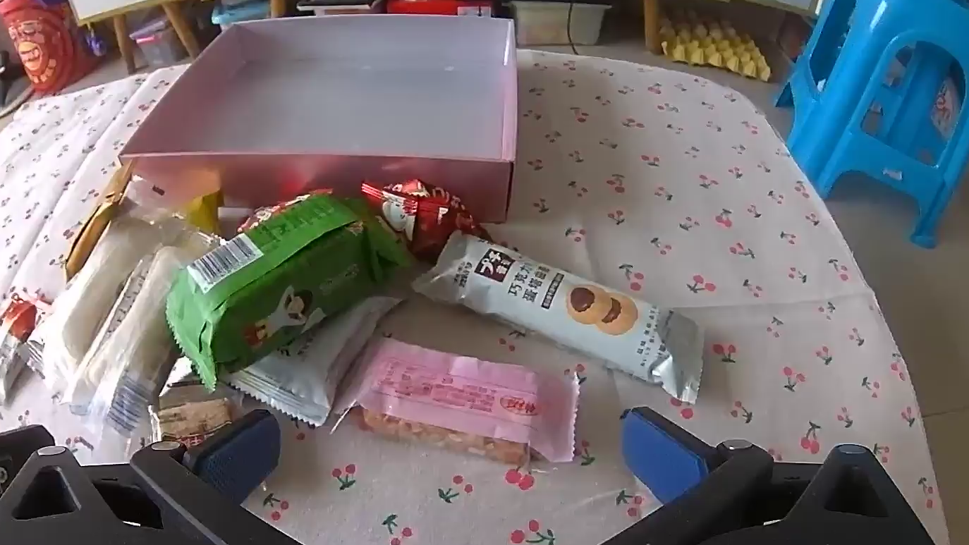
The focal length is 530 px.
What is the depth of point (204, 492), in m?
0.07
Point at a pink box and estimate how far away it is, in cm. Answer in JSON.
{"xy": [288, 106], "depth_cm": 38.4}
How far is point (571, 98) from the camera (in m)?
0.39
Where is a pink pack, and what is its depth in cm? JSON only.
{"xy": [500, 412], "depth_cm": 20.6}
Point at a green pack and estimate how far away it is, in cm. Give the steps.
Position in the image: (319, 253)
Edges: (251, 228), (310, 327)
Span in the image = √((310 − 251)² + (327 − 228)²) = 115 px
Physical span ≈ 5.2 cm
Depth = focal length × physical span / span in the image = 530 × 5.2 / 115 = 24.0 cm
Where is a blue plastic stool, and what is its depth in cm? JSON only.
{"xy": [837, 62], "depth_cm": 66.4}
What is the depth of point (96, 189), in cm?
33.4
